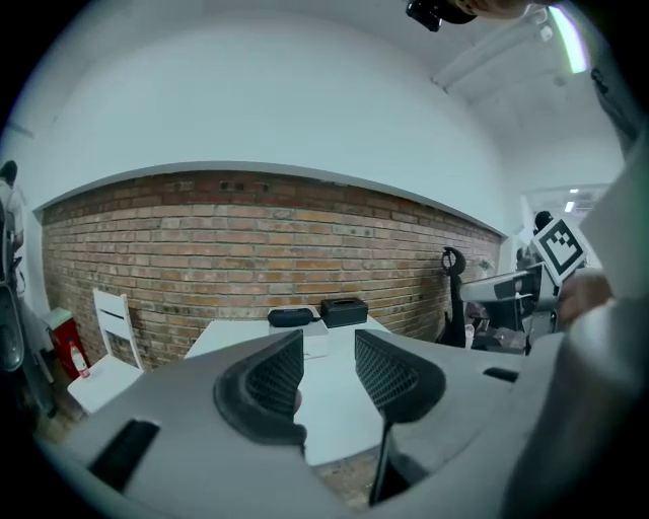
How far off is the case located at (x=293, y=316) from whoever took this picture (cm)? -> I'd say 49.2 cm.
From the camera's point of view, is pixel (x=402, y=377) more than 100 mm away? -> No
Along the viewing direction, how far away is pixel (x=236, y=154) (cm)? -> It's roughly 45.0 cm from the lens.
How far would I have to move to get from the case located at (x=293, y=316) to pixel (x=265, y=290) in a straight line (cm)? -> About 24.2 cm apart.
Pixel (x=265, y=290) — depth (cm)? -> Roughly 66.0 cm.
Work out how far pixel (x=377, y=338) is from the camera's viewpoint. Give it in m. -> 0.096 m, roughly.
